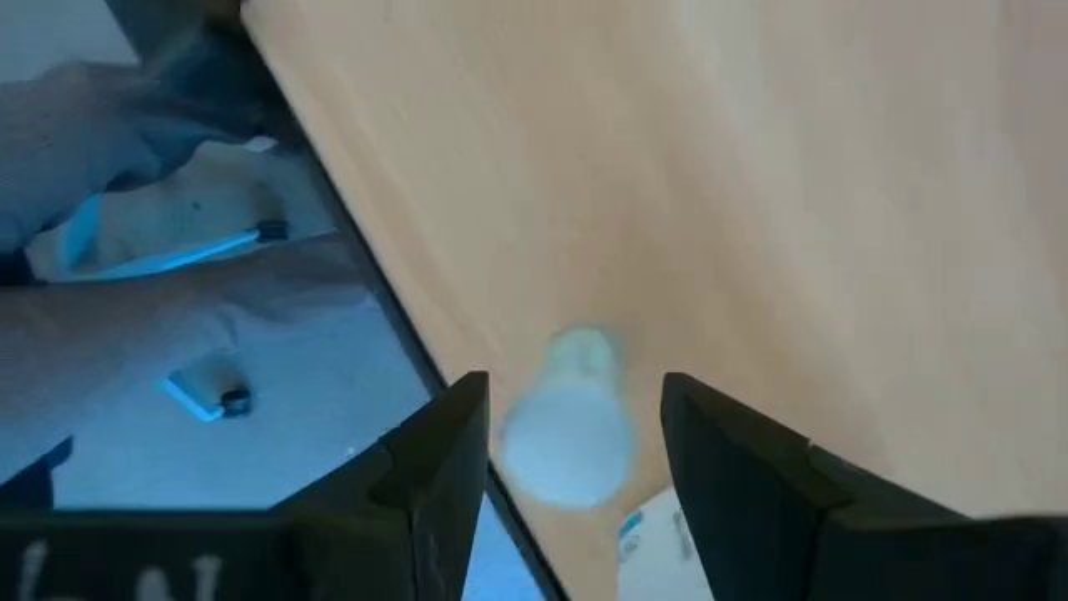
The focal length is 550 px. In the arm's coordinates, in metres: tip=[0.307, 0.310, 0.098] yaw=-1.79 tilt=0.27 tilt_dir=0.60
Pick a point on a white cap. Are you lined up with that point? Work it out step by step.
White cap: pixel (569, 424)
Spot straight below the gripper: (587, 392)
Offset right in the picture ≈ -0.003 m
Offset up in the picture ≈ -0.005 m
Picture right, in the arm's axes = (cos(yaw), sin(yaw)) = (cos(-1.79), sin(-1.79)) = (-0.217, -0.976)
Picture up, in the arm's axes = (-sin(yaw), cos(yaw)) = (0.976, -0.217)
Move = offset right × picture right + offset up × picture up = -0.003 × (-0.217, -0.976) + (-0.005) × (0.976, -0.217) = (-0.004, 0.004) m
Target = tip + move = (0.307, 0.310) + (-0.004, 0.004) = (0.303, 0.314) m
Distance to move = √((-0.004)² + 0.004²) = 0.006 m
Lined up (within 0.02 m)? 0.006 < 0.02, so yes
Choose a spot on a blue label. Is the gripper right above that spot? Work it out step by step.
Blue label: pixel (656, 535)
Spot straight below the gripper: (587, 392)
Offset right in the picture ≈ 0.016 m
Offset up in the picture ≈ -0.059 m
Picture right, in the arm's axes = (cos(yaw), sin(yaw)) = (cos(-1.79), sin(-1.79)) = (-0.217, -0.976)
Picture up, in the arm's axes = (-sin(yaw), cos(yaw)) = (0.976, -0.217)
Move = offset right × picture right + offset up × picture up = 0.016 × (-0.217, -0.976) + (-0.059) × (0.976, -0.217) = (-0.061, -0.003) m
Target = tip + move = (0.307, 0.310) + (-0.061, -0.003) = (0.246, 0.307) m
Distance to move = √((-0.061)² + (-0.003)²) = 0.061 m
Lined up (within 0.02 m)? 0.061 ≥ 0.02, so no
